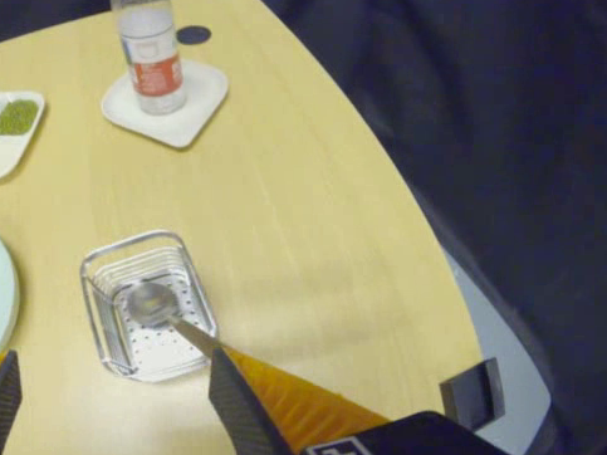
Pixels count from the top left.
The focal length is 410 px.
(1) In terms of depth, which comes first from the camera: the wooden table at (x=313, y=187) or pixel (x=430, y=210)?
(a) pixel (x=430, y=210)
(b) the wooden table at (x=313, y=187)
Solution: (b) the wooden table at (x=313, y=187)
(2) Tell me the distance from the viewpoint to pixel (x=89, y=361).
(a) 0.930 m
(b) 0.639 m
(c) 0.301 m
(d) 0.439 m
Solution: (c) 0.301 m
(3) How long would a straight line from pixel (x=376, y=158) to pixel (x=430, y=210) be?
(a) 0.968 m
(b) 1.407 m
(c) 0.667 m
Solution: (c) 0.667 m
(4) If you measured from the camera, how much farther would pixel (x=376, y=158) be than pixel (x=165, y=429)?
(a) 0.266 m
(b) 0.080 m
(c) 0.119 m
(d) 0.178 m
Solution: (d) 0.178 m
